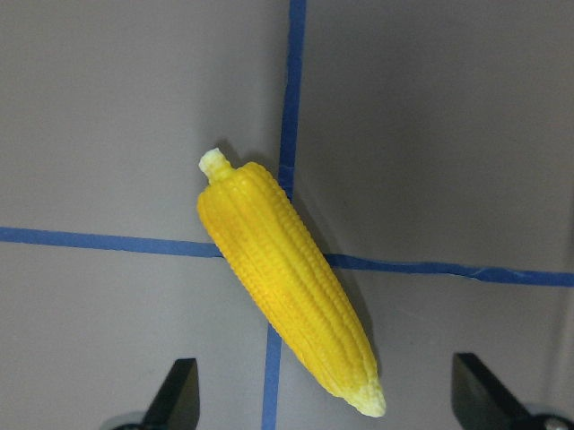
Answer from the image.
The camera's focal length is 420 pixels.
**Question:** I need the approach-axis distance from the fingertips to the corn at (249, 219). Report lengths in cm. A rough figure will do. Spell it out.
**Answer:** Seven centimetres

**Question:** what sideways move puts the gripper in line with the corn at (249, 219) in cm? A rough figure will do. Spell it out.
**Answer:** Three centimetres left

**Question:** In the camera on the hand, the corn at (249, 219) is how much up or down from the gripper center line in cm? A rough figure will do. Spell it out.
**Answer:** Five centimetres up

